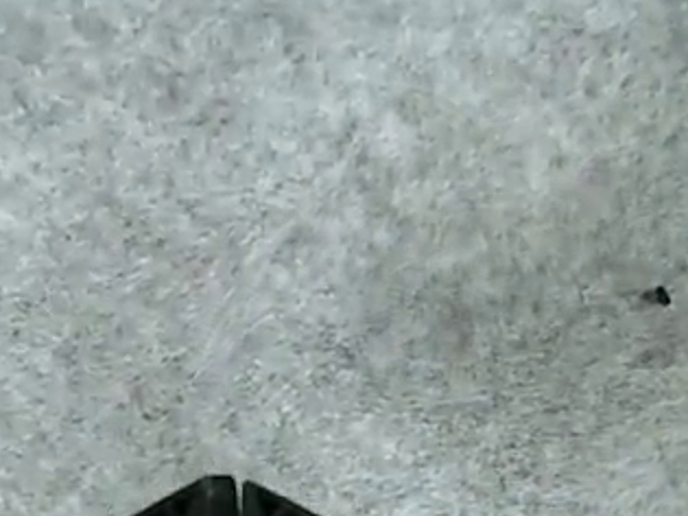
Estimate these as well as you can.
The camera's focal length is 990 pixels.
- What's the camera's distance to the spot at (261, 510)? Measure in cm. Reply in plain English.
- Measured from the camera, the spot at (261, 510) is 12.3 centimetres away.
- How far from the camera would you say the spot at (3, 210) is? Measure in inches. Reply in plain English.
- The camera is separated from the spot at (3, 210) by 6.1 inches.
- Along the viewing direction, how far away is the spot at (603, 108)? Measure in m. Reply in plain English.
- The distance from the camera to the spot at (603, 108) is 0.156 metres.
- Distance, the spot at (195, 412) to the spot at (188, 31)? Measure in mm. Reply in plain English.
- As the crow flies, the spot at (195, 412) to the spot at (188, 31) is 65 millimetres.
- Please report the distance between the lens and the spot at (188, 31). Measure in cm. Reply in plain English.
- The spot at (188, 31) lies at roughly 14.6 centimetres from the camera.
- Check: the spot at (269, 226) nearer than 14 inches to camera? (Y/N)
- Y
